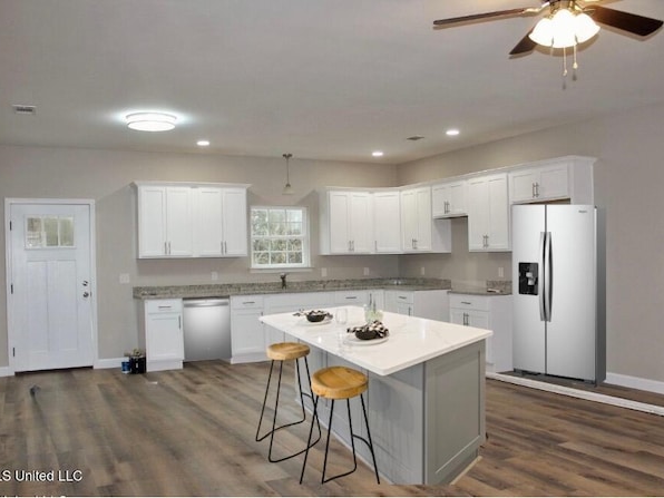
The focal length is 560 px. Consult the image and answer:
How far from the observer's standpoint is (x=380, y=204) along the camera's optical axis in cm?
823

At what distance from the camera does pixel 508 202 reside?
635cm

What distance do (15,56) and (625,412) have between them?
17.5 ft

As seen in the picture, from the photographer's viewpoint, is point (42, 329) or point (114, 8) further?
point (42, 329)

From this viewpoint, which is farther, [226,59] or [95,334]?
[95,334]

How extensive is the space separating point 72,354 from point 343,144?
426 centimetres

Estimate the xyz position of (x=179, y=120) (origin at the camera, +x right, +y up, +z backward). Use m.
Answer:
(-1.52, 1.28, -5.62)

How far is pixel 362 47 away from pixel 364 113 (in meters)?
1.76

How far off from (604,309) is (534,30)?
3.91m

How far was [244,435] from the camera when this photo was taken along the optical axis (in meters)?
4.32

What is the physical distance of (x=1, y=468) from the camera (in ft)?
12.2

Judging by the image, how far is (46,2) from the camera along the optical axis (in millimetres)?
2940

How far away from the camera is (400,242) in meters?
8.17

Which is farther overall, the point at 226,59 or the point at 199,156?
the point at 199,156

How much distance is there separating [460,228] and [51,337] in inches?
211

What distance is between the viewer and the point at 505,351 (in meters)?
6.28

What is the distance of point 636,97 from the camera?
16.4ft

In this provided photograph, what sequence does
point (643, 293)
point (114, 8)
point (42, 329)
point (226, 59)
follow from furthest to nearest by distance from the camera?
point (42, 329) → point (643, 293) → point (226, 59) → point (114, 8)

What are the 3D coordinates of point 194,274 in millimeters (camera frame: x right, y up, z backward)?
(-1848, -344, -7558)

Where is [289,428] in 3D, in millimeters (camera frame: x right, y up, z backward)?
(-340, -1419, -4447)

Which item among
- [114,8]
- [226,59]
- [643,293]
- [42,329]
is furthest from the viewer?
[42,329]

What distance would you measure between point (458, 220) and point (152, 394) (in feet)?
14.6

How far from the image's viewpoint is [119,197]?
716 centimetres
